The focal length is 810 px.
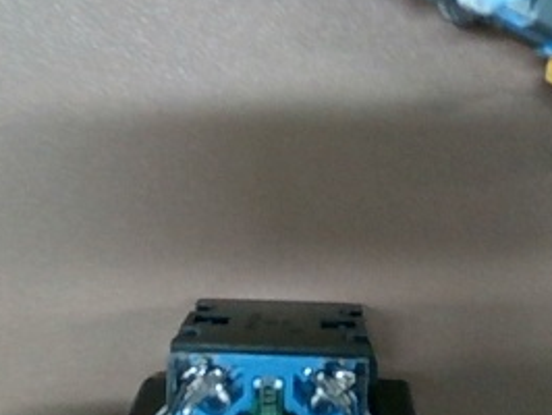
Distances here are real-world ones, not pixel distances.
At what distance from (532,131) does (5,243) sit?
0.105 metres

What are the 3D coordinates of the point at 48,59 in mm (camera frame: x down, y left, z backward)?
(-28, 43, -153)

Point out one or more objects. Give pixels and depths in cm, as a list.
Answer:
- button (270,413): 13.3 cm

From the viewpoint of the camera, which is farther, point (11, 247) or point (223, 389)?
point (11, 247)

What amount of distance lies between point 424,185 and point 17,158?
0.079 metres

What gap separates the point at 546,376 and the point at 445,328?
2.4 cm

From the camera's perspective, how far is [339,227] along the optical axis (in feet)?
0.524

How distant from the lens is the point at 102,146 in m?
0.156

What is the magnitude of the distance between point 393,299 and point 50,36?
8.4 cm

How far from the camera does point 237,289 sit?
162mm

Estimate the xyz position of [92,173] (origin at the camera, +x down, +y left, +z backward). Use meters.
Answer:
(-0.007, 0.035, -0.157)

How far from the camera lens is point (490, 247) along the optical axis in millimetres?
160

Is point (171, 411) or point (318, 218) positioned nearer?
point (171, 411)

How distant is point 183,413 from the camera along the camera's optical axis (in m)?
0.134

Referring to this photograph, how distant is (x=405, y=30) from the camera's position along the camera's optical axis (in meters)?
0.152

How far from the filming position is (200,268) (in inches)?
6.33

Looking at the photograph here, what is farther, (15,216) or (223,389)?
(15,216)

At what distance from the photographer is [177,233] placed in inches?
6.28
